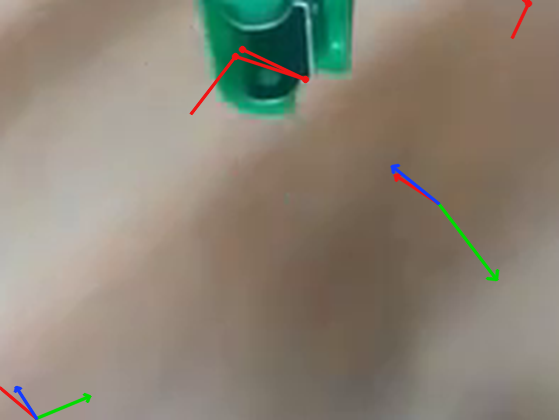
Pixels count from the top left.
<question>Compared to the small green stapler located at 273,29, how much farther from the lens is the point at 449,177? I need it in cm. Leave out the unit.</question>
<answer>4.2</answer>
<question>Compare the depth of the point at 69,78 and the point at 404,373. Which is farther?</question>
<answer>point at 69,78</answer>
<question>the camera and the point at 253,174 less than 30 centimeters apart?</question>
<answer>Yes.</answer>
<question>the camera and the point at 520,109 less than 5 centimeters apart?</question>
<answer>No.</answer>
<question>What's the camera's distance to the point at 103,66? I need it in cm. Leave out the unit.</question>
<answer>14.7</answer>
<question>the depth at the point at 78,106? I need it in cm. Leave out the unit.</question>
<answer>14.7</answer>
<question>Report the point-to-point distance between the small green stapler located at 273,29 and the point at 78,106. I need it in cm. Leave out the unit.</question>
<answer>6.8</answer>
